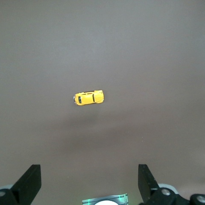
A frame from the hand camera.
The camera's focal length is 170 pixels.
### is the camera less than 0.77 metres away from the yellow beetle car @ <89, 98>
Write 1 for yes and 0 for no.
1

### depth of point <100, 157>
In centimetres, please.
66.7 centimetres

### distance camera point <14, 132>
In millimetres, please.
627 millimetres

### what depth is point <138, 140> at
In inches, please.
26.2 inches

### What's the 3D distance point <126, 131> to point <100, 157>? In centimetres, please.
15.0 centimetres

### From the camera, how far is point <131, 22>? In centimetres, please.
59.1 centimetres

